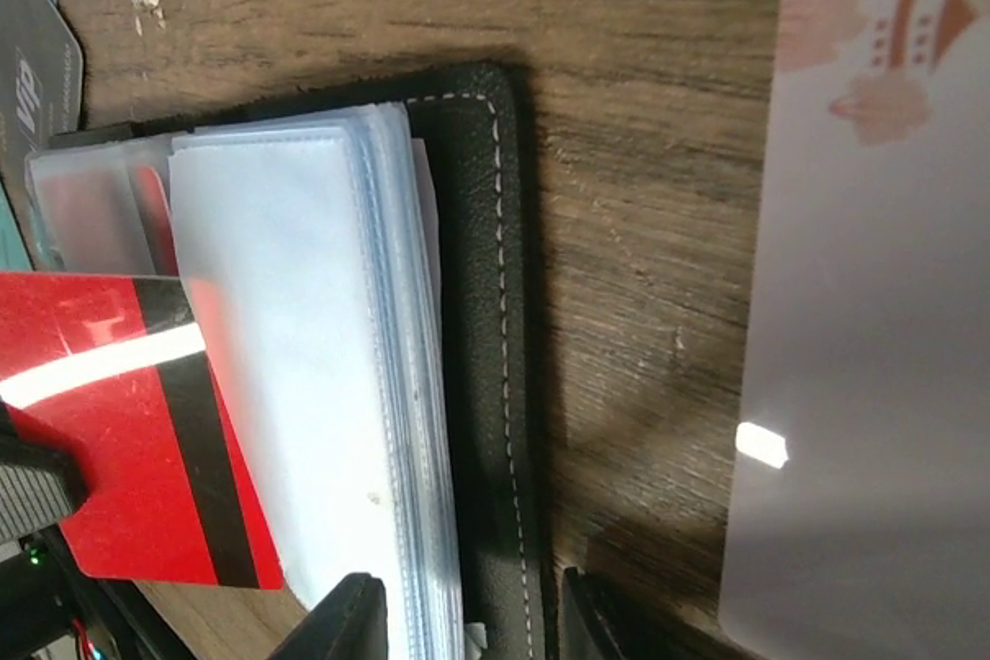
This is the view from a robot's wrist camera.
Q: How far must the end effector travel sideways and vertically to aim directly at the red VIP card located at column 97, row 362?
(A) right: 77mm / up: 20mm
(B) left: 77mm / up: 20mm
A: (B)
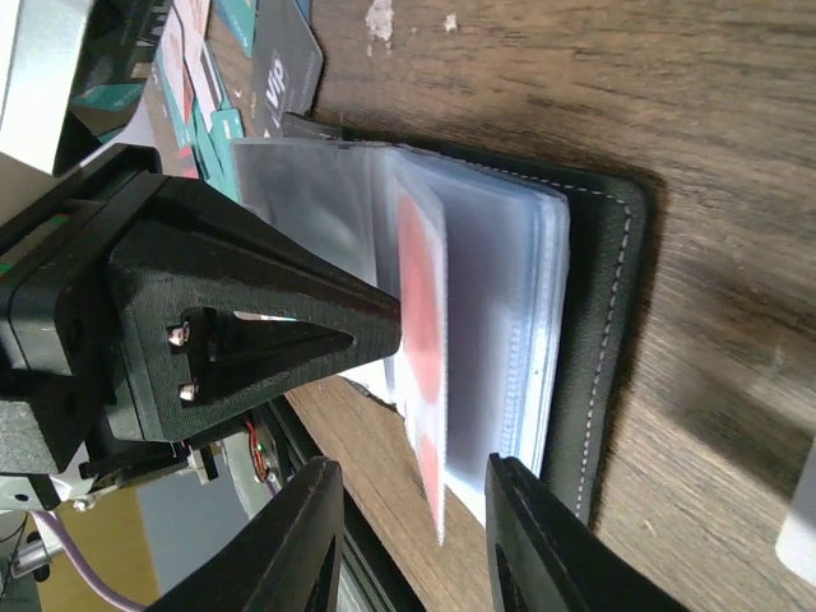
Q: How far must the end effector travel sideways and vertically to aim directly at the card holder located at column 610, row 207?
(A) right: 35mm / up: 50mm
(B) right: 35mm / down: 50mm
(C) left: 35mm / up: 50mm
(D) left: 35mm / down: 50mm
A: (A)
